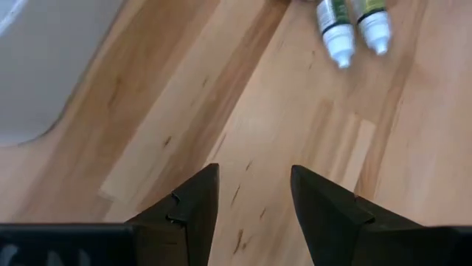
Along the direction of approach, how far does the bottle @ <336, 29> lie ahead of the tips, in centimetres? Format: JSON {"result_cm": 7.4}
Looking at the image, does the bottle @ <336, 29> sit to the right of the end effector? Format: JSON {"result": true}
